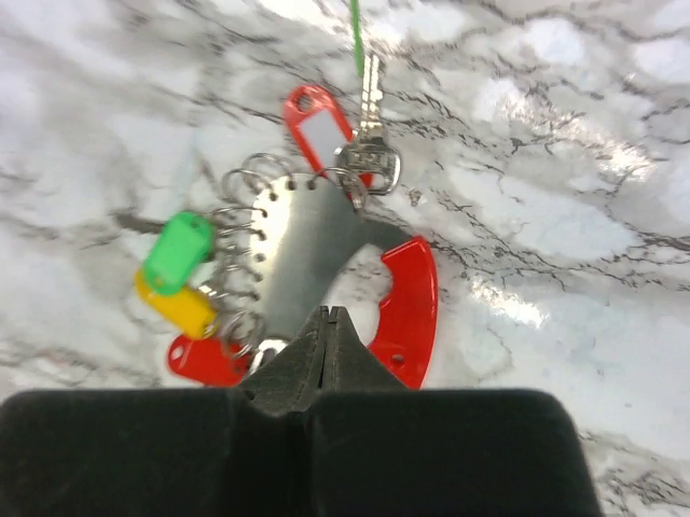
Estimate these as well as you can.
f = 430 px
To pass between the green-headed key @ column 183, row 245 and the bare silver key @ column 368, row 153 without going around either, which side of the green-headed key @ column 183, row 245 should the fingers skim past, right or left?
Right
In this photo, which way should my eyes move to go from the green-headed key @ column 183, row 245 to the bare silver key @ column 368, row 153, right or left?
Right
